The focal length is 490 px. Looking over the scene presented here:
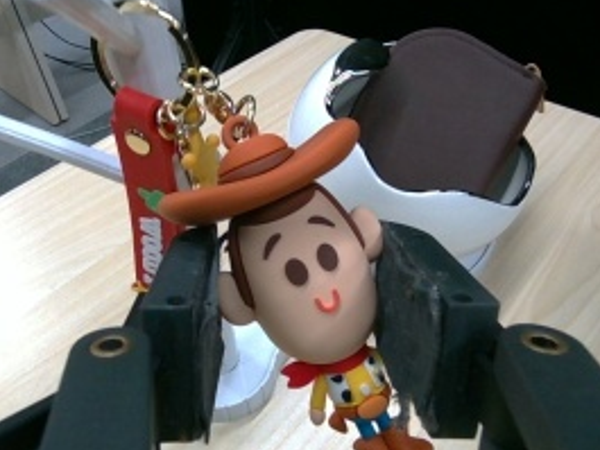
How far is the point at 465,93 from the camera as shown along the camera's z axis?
273mm

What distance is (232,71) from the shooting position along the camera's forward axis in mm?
482

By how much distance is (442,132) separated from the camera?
0.900 ft

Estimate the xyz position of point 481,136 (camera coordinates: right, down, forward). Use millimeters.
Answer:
(96, -47, 272)

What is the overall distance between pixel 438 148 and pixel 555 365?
22.2cm

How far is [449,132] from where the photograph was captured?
10.78 inches

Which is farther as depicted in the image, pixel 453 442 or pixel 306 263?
pixel 453 442

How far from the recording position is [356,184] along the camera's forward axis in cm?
23.1

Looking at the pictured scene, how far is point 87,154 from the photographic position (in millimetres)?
151

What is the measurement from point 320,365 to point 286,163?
36 millimetres

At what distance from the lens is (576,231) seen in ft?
1.088

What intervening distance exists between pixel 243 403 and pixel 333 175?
0.119m

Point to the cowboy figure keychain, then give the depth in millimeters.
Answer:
[313,297], 77 millimeters

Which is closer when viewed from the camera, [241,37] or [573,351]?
[573,351]

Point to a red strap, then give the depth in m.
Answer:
(143, 188), 0.157 m

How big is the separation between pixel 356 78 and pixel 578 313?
18.2 centimetres

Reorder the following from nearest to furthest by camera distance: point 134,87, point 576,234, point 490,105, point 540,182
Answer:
point 134,87 → point 490,105 → point 576,234 → point 540,182

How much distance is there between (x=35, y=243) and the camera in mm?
329

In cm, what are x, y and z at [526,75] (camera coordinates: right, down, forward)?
(11.9, -7.9, 27.0)
